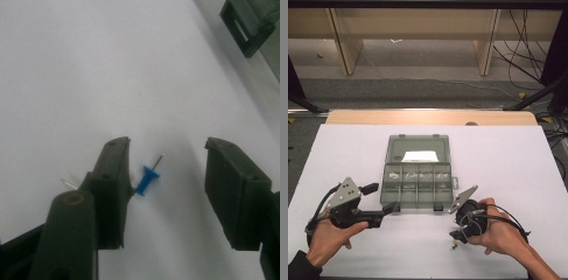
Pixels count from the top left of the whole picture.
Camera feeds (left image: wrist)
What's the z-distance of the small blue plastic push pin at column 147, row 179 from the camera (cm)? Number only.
12.4
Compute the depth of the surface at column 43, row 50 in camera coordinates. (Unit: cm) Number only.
13.8
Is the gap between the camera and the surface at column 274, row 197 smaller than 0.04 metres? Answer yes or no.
no
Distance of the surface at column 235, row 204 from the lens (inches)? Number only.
2.8
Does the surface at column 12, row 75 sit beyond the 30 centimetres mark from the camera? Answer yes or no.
no
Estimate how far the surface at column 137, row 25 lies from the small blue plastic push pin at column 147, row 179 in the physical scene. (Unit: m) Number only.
0.082
